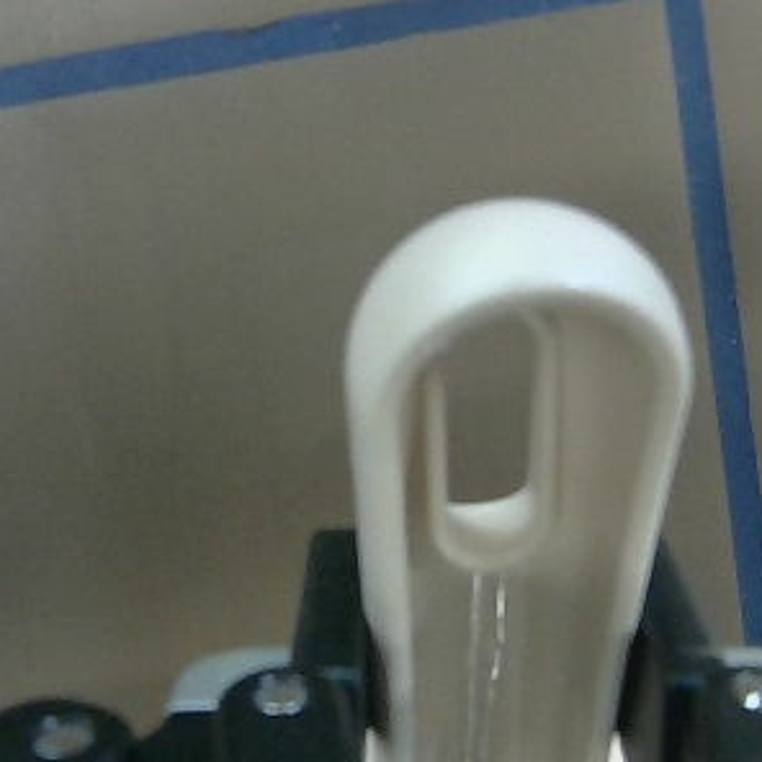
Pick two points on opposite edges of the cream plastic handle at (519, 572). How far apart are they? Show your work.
Real span ≈ 3.2 cm
Edges: (364, 577), (647, 569)
Span in pixels = sqrt((647 - 364)^2 + (577 - 569)^2) = 283 px
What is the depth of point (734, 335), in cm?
32.3
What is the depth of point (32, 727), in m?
0.101
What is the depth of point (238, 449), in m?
0.314
